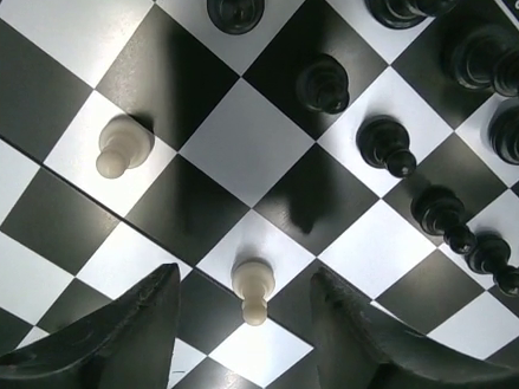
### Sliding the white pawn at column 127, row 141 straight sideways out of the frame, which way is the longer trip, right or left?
right

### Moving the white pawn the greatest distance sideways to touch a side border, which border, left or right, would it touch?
right

